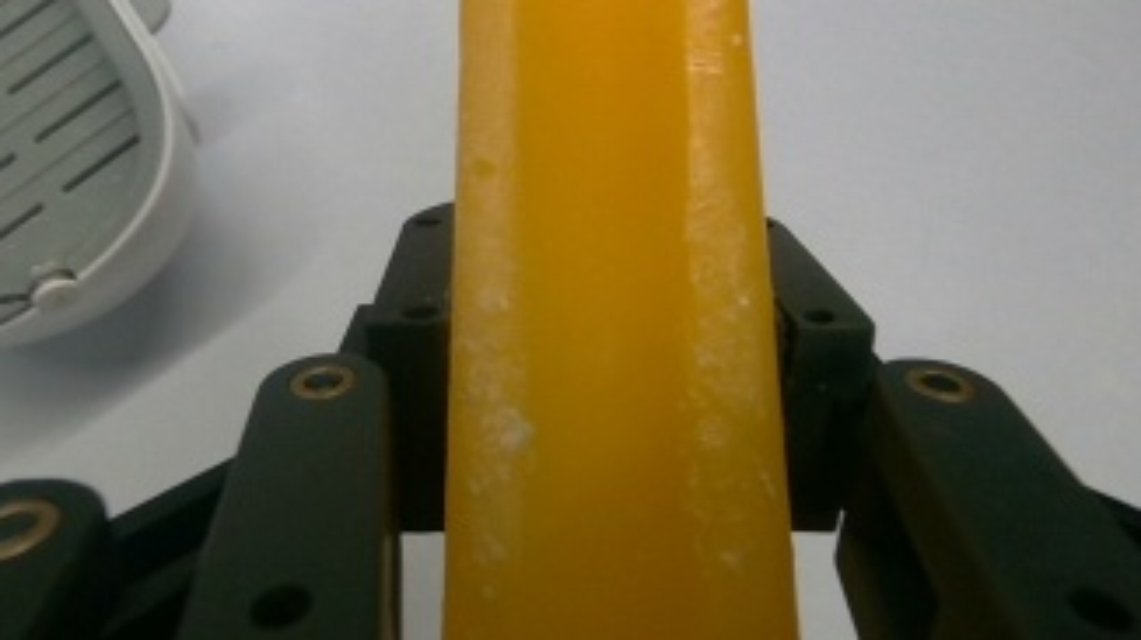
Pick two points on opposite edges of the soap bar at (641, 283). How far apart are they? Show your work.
Actual size ≈ 3.2 cm
Edge pixels: (453, 283), (768, 283)
Size in the image = 768 - 453 = 315 px
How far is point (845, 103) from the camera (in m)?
0.259
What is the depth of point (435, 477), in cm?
8.6
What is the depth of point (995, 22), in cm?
27.8
